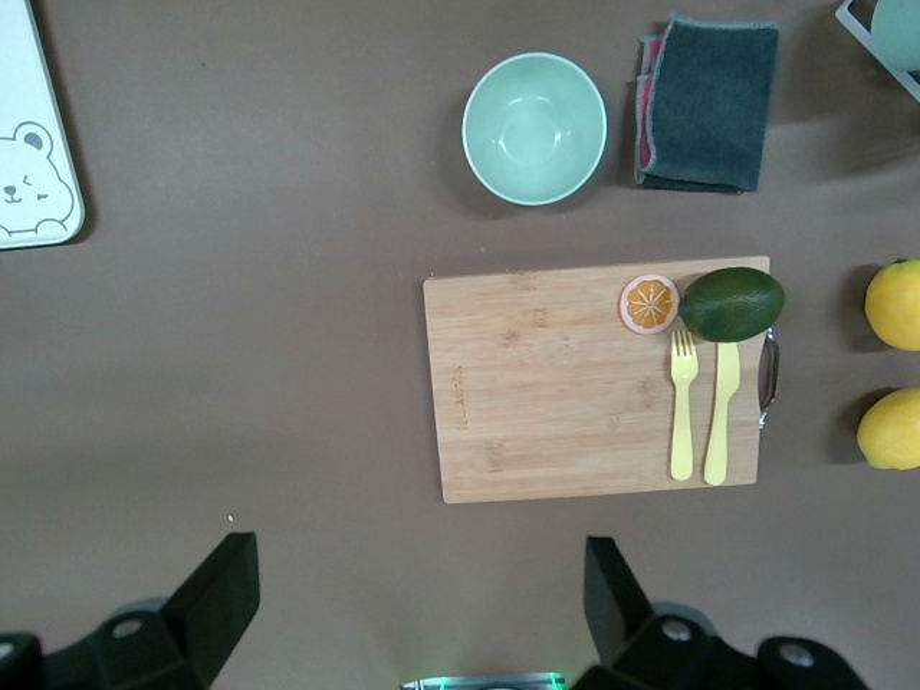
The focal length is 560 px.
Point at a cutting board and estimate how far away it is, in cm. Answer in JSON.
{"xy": [597, 381], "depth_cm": 55.5}
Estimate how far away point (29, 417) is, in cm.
59.0
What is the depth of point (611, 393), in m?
0.558
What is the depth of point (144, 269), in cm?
55.0
